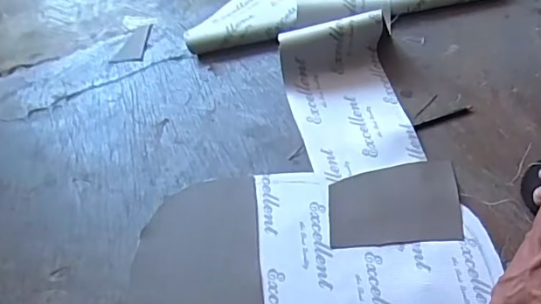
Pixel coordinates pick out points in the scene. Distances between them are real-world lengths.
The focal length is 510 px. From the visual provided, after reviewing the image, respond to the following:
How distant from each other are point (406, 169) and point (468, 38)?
0.874 ft

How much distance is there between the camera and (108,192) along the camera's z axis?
27.38 inches

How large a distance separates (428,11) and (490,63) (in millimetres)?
138

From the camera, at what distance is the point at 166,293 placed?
58.1 cm

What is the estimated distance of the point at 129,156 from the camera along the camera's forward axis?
73.1 cm

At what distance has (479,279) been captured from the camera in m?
0.505

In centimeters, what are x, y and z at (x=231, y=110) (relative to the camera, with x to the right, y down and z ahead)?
(-4.7, -5.5, 74.9)

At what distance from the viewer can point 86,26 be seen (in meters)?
1.149

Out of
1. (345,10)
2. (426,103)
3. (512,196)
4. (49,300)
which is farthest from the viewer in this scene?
(345,10)

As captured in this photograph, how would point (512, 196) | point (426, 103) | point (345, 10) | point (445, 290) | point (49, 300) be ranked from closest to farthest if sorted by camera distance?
point (445, 290)
point (512, 196)
point (49, 300)
point (426, 103)
point (345, 10)

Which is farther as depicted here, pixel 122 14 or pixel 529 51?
pixel 122 14

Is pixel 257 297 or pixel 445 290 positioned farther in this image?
pixel 257 297

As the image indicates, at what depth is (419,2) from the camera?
78.9cm

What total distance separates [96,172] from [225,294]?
256 millimetres

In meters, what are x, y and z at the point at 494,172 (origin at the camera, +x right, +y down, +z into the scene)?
(0.276, 0.023, 0.588)

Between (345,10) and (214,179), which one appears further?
(345,10)

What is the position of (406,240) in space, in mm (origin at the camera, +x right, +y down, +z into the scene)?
(154, 100, 555)

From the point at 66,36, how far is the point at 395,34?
670 millimetres

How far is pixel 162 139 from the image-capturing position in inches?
29.09

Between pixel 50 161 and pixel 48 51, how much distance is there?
1.448 ft

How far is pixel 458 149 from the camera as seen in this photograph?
624 mm

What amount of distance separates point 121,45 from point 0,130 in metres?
0.203

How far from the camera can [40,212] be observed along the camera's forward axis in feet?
2.274
